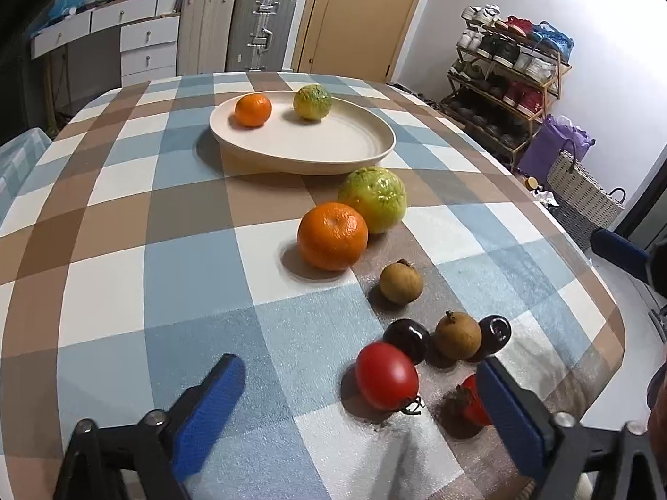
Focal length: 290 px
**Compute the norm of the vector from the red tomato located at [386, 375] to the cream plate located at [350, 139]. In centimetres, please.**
27.1 centimetres

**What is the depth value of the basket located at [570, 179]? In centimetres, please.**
82.5 centimetres

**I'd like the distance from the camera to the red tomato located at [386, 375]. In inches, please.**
4.8 inches

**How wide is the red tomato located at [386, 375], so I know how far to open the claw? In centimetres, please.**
2.7 centimetres

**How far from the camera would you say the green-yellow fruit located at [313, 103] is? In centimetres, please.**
28.8 centimetres

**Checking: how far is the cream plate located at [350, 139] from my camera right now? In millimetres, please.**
306 millimetres

